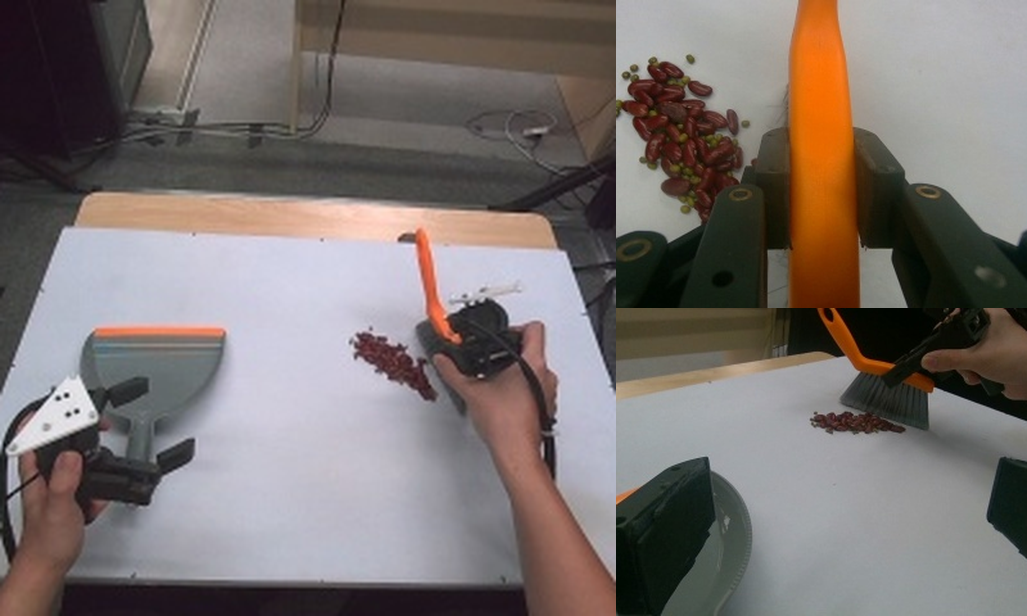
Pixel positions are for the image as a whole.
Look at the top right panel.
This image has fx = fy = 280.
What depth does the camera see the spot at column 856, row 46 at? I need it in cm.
Depth: 19.7cm.
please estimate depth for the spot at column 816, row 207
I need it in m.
I'd estimate 0.082m.
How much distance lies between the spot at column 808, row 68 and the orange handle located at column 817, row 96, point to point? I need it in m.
I get 0.009m.
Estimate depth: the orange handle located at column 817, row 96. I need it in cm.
About 8.3cm.
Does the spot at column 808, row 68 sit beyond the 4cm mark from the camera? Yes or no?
Yes
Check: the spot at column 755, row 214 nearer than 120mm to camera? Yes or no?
Yes
